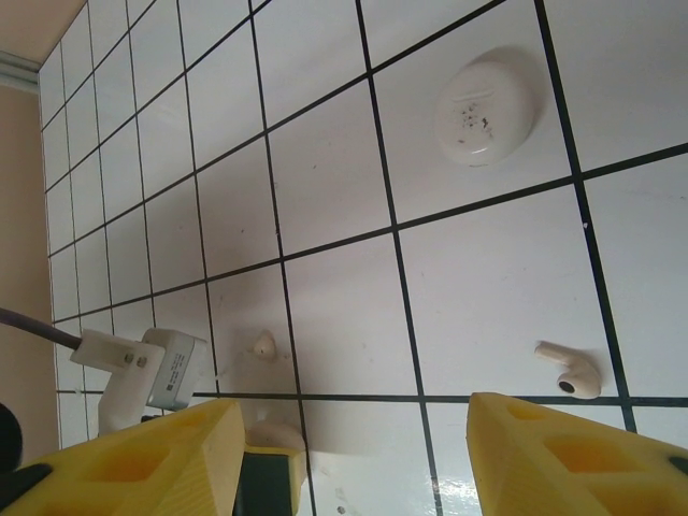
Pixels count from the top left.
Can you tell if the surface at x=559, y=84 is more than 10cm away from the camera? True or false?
true

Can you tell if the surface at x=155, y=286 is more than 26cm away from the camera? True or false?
true

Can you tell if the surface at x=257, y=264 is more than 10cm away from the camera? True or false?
true

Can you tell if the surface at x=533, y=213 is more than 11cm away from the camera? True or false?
true

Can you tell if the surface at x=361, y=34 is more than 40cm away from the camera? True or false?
false

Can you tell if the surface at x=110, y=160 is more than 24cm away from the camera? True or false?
true

